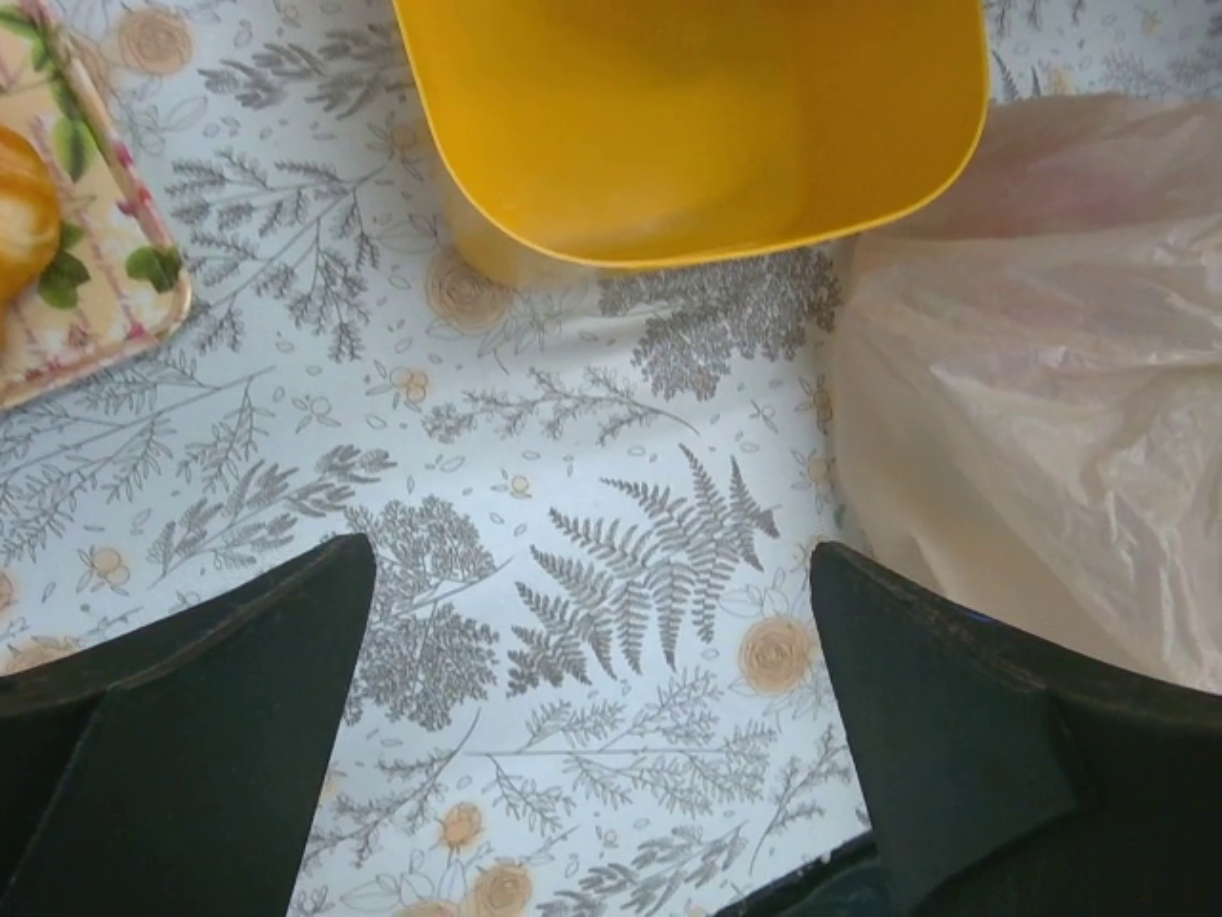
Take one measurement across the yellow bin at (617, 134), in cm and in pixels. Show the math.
Physical size ≈ 22.0 cm
Edge pixels: (436, 143), (976, 143)
Size in the image = 976 - 436 = 540 px
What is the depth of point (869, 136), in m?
0.32
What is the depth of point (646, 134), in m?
0.36
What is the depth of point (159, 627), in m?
0.10
